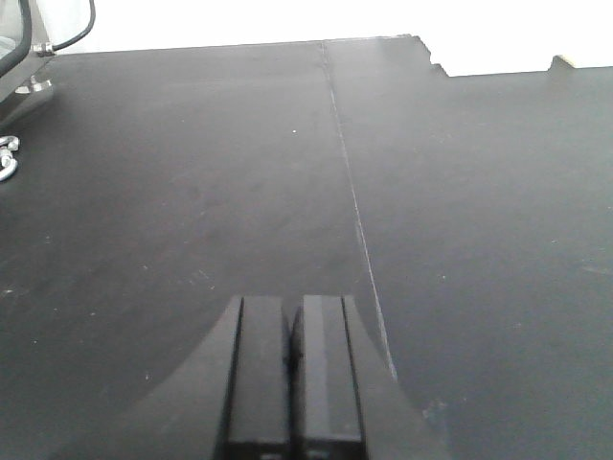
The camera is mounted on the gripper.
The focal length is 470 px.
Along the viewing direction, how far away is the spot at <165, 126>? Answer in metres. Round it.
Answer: 0.54 m
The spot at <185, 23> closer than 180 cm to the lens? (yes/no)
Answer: Yes
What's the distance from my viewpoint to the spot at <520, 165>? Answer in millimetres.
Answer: 430 mm
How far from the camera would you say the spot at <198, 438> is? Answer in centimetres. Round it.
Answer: 7 cm
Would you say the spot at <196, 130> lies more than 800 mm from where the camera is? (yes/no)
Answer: No
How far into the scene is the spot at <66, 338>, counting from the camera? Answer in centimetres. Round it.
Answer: 29 cm
